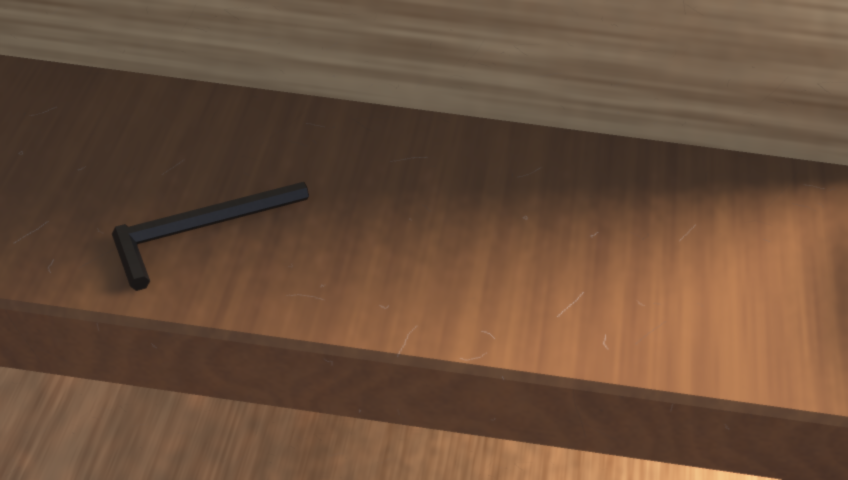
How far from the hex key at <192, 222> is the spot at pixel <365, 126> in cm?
6.8 cm
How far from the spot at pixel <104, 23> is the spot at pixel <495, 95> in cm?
12.7 cm
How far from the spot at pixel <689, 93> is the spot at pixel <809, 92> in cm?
3.5 cm
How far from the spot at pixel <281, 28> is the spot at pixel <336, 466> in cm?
84.9 cm
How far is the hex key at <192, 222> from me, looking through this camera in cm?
36.6 cm
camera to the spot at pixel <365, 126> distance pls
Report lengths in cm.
40.4 cm
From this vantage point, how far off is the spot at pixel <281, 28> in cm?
39.8 cm
